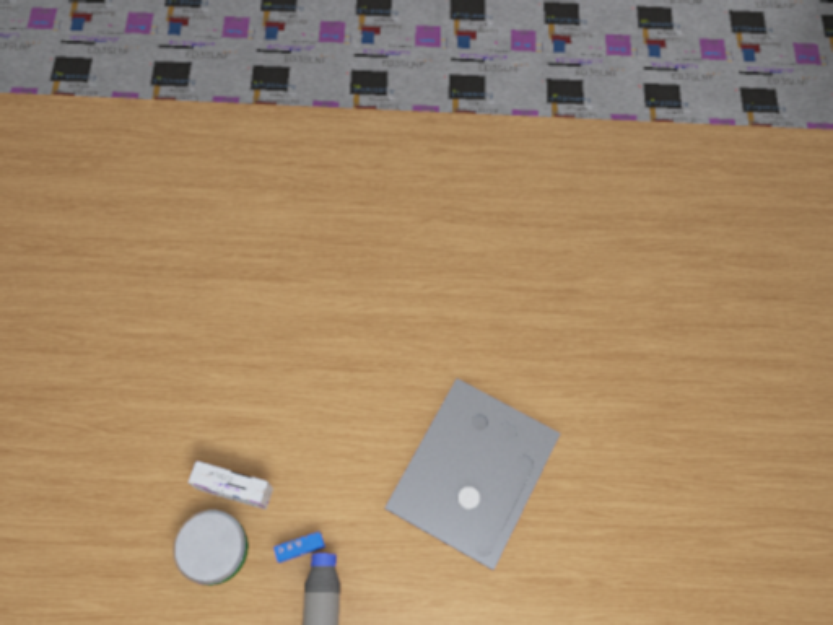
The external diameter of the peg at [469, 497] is 2.6 centimeters.
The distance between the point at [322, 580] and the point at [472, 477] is 22.2 centimeters.
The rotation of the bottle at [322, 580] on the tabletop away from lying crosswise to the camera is 89 degrees.
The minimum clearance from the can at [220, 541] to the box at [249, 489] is 1.9 centimeters.
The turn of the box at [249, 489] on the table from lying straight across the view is 16 degrees.
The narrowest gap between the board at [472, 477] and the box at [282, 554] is 8.3 centimeters.
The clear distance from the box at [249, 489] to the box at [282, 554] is 4.9 centimeters.
